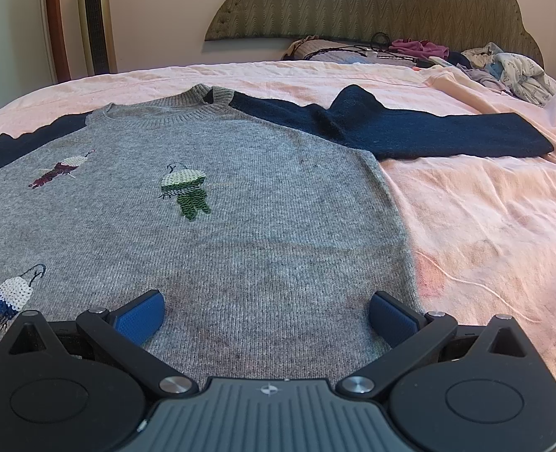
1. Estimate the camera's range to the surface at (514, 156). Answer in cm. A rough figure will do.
29 centimeters
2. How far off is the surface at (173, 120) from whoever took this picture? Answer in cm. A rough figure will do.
33 centimeters
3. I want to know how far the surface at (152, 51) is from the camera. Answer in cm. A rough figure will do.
116 centimeters
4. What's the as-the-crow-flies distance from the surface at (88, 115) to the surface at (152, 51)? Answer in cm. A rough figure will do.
111 centimeters
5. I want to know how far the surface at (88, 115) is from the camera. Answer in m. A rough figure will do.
0.33 meters
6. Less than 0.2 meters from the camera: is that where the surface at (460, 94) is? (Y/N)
N
